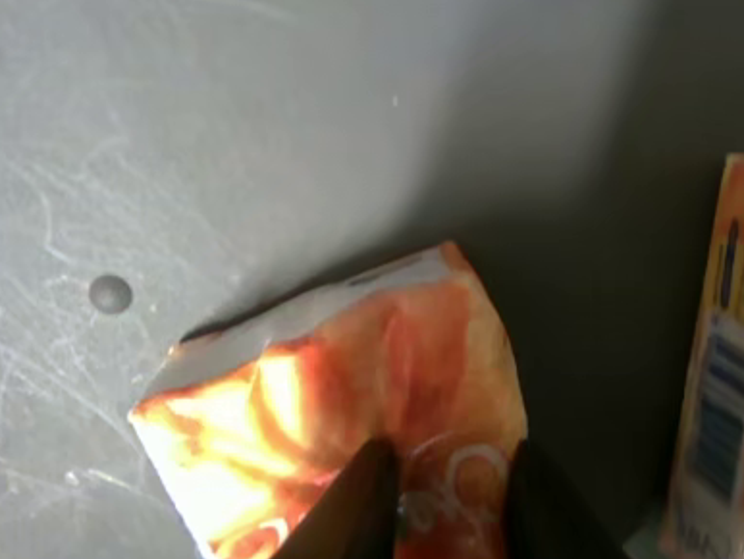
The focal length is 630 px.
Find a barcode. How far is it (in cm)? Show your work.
Location: (731, 355)
Endpoints: (709, 485), (736, 326)
Apparent size = sqrt((736 - 709)^2 + (485 - 326)^2) = 161 px
Actual size ≈ 2.7 cm
Distance from the camera = focal length * actual size / apparent size = 630 * 2.7 / 161 = 10.6 cm
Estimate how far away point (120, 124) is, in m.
0.10
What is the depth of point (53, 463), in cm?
10.9
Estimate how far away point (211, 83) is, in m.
0.10
